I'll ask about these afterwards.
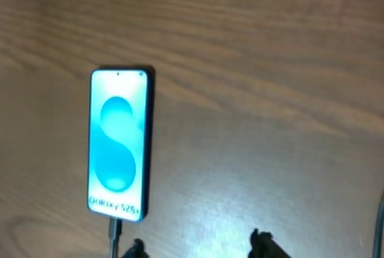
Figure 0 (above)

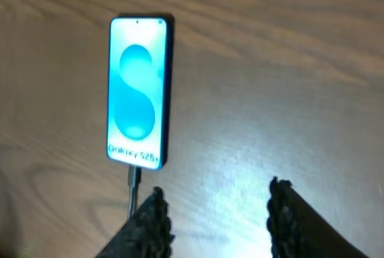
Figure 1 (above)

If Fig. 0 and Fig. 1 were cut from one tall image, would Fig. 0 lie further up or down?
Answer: up
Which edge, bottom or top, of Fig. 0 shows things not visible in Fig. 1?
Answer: top
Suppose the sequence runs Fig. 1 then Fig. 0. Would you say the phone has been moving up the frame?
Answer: no
